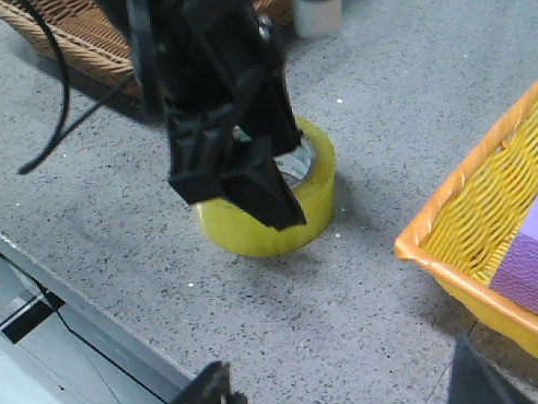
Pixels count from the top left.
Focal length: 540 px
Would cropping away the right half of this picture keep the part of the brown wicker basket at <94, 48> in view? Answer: Yes
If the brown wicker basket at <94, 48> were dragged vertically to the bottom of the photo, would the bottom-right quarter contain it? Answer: No
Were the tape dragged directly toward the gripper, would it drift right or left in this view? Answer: Right
